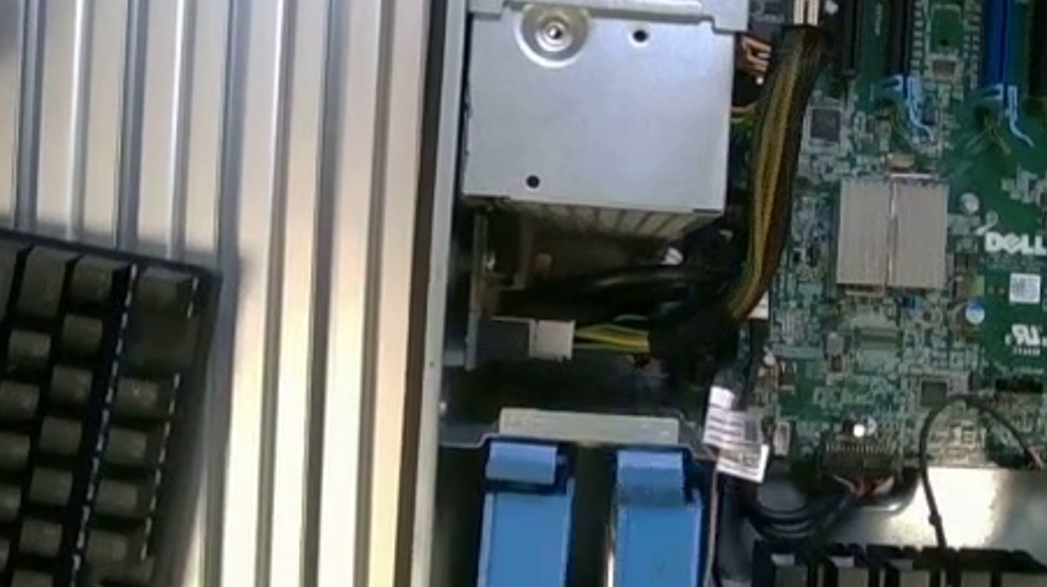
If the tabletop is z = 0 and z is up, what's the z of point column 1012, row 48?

1.9 centimetres.

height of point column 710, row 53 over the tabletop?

16.3 centimetres.

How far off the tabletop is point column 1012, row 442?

1.9 centimetres.

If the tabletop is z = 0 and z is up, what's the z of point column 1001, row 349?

1.8 centimetres.

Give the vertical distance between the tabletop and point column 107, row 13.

0.0 centimetres.

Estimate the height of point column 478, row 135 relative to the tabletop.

16.5 centimetres.

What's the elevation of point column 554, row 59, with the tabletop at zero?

16.4 centimetres.

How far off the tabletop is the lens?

37.8 centimetres.

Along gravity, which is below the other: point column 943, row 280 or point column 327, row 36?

Point column 327, row 36.

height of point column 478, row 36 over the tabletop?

16.5 centimetres.

